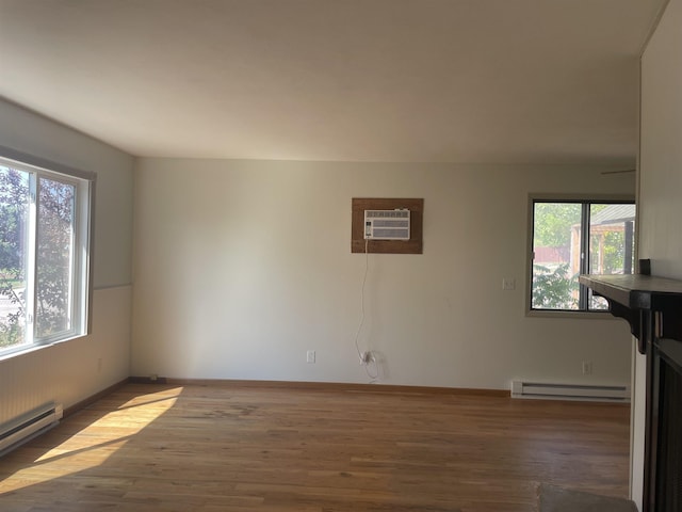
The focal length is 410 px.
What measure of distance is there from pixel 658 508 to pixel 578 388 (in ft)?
9.05

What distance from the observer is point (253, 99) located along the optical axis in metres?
2.54

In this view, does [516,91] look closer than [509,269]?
Yes

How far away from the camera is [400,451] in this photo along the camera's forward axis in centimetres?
291

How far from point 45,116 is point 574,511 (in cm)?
409

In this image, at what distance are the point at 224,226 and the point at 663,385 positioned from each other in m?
3.72

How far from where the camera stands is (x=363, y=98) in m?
2.47

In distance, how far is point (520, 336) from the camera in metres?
4.12

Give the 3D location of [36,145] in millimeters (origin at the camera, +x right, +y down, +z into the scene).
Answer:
(-2199, -797, 2979)

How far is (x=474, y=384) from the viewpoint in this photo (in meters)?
4.14

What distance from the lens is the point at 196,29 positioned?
1.75m

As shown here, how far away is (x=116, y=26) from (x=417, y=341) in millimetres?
3503

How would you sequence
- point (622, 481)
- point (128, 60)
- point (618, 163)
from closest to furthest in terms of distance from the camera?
point (128, 60)
point (622, 481)
point (618, 163)

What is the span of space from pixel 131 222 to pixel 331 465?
313 centimetres

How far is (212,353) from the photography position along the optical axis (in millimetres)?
4266

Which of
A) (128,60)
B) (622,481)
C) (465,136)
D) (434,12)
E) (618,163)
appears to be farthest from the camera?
(618,163)

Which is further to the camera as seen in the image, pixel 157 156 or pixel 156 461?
pixel 157 156

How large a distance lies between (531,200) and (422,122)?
1.82 metres

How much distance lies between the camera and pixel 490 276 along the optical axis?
13.6ft

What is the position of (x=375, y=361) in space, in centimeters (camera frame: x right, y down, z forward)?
(35, 107, 420)

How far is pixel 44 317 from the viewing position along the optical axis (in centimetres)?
320

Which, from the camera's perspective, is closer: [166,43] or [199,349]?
[166,43]

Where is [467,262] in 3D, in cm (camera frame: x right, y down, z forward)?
(127, 7, 415)
